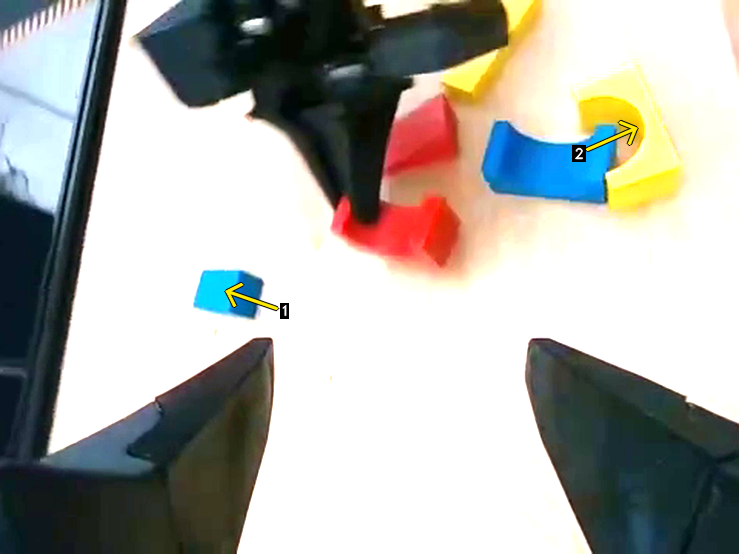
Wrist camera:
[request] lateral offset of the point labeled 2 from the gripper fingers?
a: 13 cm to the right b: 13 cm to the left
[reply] a
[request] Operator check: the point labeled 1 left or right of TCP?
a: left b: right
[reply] a
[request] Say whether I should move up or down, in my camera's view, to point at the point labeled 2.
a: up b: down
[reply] a
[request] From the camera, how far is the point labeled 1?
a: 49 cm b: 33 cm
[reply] b
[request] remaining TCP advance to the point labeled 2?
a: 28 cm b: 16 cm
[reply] b
